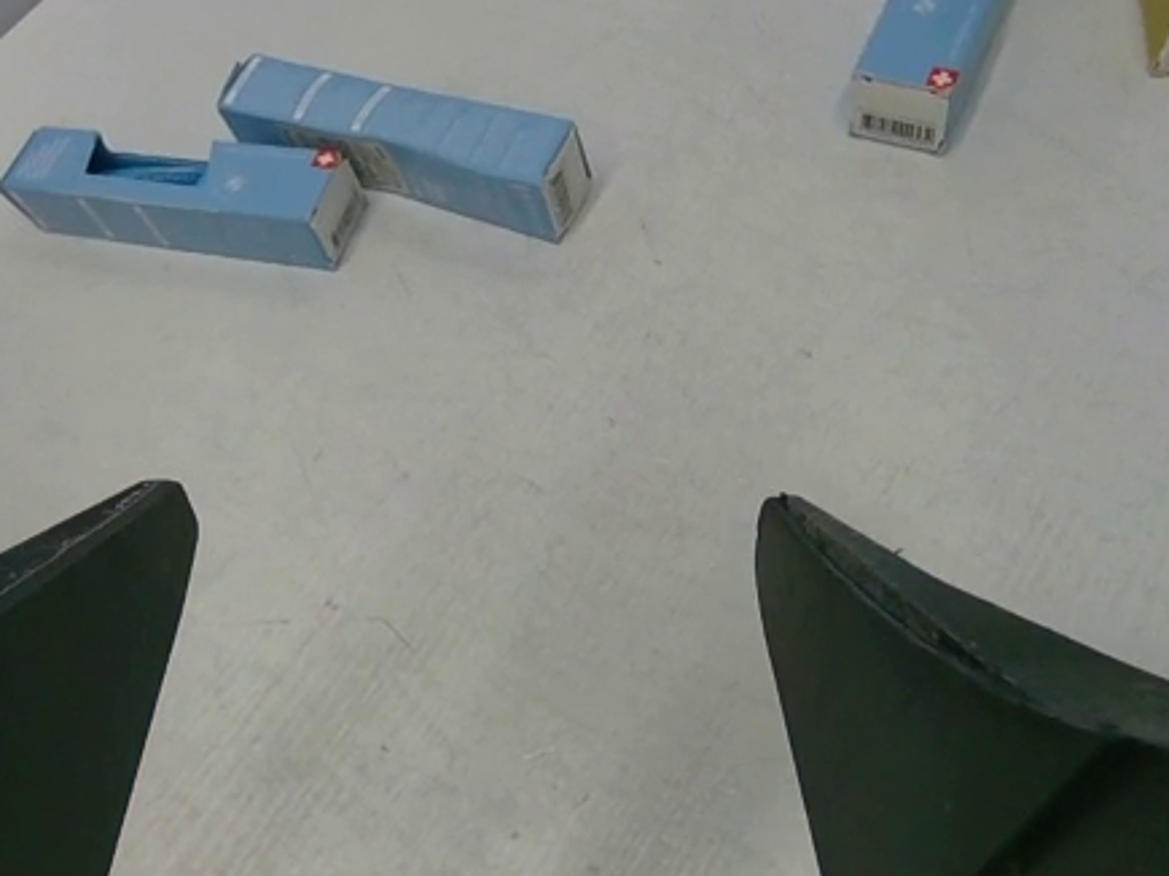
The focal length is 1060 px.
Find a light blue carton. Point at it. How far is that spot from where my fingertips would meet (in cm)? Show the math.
Where the fingertips would meet: pixel (469, 518), depth ≈ 14.9 cm
Light blue carton: pixel (245, 202), depth ≈ 42.3 cm
Ahead = object depth - fingertip depth = 42.3 - 14.9 = 27.4 cm
Right of the fingertips ≈ -9.9 cm
Down from the fingertips ≈ -9.5 cm
Straight-line distance = √(ahead² + right² + down²) = √(27.4² + (-9.9)² + (-9.5)²) = 30.6 cm
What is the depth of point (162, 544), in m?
0.14
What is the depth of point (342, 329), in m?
0.42
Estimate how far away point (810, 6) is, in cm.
45.6
